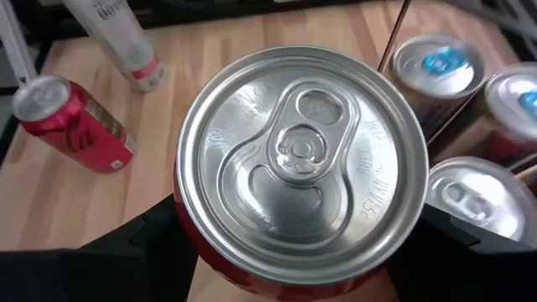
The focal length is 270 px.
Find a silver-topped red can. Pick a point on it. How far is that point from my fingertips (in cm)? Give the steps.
Where the fingertips would meet: at (292, 195), depth: about 10.9 cm
Silver-topped red can: at (300, 175), depth: about 6.1 cm
Forward = object depth - fingertip depth = 6.1 - 10.9 = -4.8 cm
Right of the fingertips: about -0.3 cm
Down from the fingertips: about -1.2 cm
Total distance = sqrt(forward^2 + right^2 + down^2) = sqrt((-4.8)^2 + (-0.3)^2 + (-1.2)^2) = 5.0 cm
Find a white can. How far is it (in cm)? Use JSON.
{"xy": [105, 16], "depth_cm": 29.3}
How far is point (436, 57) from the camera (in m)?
0.163
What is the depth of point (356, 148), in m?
0.065
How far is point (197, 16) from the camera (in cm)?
45.9
